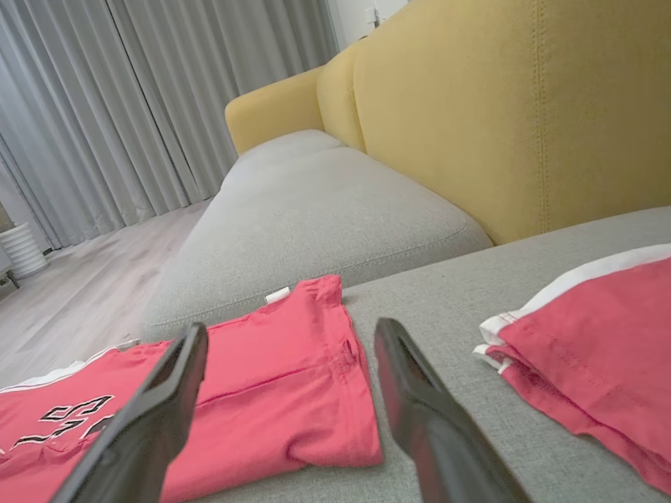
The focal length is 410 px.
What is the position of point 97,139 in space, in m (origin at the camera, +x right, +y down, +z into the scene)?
(-1.988, -0.947, 3.343)

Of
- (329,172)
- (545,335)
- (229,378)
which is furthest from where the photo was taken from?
(329,172)

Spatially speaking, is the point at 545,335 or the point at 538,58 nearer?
the point at 545,335

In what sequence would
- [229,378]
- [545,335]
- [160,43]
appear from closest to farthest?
[545,335], [229,378], [160,43]

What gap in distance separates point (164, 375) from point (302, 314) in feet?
0.89

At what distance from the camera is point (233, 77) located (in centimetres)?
339.0

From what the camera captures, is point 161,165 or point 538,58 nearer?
point 538,58

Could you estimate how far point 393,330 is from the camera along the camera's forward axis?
103mm

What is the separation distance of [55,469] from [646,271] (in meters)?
0.40

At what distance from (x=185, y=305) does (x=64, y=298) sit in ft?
6.22

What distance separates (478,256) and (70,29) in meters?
3.82

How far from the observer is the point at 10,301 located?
7.636 ft

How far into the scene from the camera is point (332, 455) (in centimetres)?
20.2

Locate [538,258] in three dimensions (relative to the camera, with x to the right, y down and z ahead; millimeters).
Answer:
(177, 8, 386)

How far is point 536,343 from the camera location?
9.03 inches

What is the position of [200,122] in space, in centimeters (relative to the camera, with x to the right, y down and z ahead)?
(-112.8, -106.9, 344.7)

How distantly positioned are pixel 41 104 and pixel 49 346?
2631 mm

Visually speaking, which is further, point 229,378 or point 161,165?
point 161,165

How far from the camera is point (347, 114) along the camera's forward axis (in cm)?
166.7

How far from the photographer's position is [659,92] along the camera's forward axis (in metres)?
0.50

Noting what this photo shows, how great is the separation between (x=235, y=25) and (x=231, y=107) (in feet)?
3.14

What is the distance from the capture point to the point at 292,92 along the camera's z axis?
2.64 meters

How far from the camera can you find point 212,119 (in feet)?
11.34
